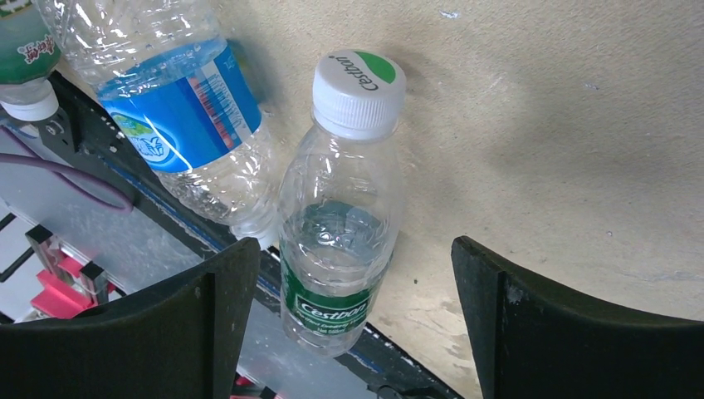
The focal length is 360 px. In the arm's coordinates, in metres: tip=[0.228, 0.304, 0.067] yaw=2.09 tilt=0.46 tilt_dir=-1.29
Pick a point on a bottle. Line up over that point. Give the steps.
Bottle: at (340, 203)
Going straight down, the gripper lands at: (377, 206)
Error right in the picture ~ -0.012 m
Error up in the picture ~ 0.007 m
Picture right, in the arm's axes = (cos(yaw), sin(yaw)) = (cos(2.09), sin(2.09)) = (-0.496, 0.868)
Picture up, in the arm's axes = (-sin(yaw), cos(yaw)) = (-0.868, -0.496)
Move = error right * picture right + error up * picture up = -0.012 * (-0.496, 0.868) + 0.007 * (-0.868, -0.496) = (0.000, -0.014) m
New position = tip + move = (0.228, 0.304) + (0.000, -0.014) = (0.228, 0.290) m
Distance to move = sqrt(0.000**2 + (-0.014)**2) = 0.014 m
Already lined up (within 0.02 m)? 0.014 < 0.02, so yes
